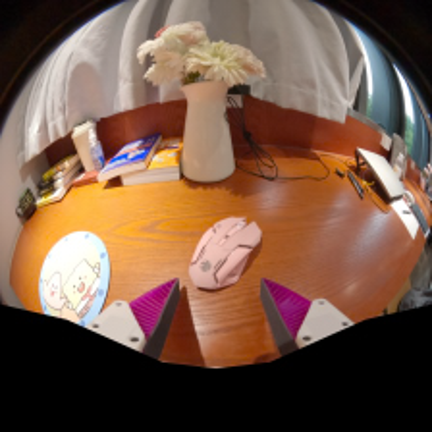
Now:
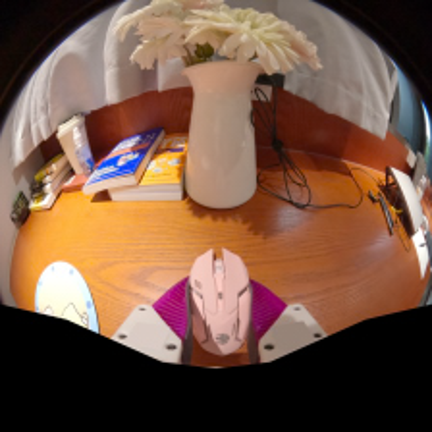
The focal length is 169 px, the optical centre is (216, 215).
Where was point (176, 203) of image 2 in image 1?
[175, 182]
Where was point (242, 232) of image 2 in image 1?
[225, 195]
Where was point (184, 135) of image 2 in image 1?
[177, 138]
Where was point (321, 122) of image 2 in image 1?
[287, 120]
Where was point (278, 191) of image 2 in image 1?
[252, 170]
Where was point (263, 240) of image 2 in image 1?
[242, 199]
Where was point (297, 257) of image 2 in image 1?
[270, 208]
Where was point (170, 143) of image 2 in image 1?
[167, 144]
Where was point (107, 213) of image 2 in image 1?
[118, 193]
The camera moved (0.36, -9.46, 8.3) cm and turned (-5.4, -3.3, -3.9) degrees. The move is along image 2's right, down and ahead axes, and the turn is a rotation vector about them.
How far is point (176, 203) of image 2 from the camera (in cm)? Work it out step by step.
Match in image 1: (175, 182)
Lens distortion: small
With the camera's turn undone = (175, 182) rotated by (5.4, 3.3, 3.9) degrees = (187, 163)
Parallax in y = 163 - 203 = -40 px
Pixels from centre = 163 - 215 = -52 px
Depth = (focal length * move down - pixels from centre * move ahead) / parallax = (169 * (-9.46) - (-52) * 8.3) / (-40) = (-1598.74 - (-431.6)) / (-40) = -1167.14 / (-40) = 29.2 cm
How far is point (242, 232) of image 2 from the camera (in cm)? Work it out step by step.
Match in image 1: (225, 195)
Lens distortion: small
With the camera's turn undone = (225, 195) rotated by (5.4, 3.3, 3.9) degrees = (237, 179)
Parallax in y = 179 - 232 = -53 px
Pixels from centre = 179 - 215 = -36 px
Depth = (focal length * move down - pixels from centre * move ahead) / parallax = (169 * (-9.46) - (-36) * 8.3) / (-53) = (-1598.74 - (-298.8)) / (-53) = -1299.94 / (-53) = 24.5 cm
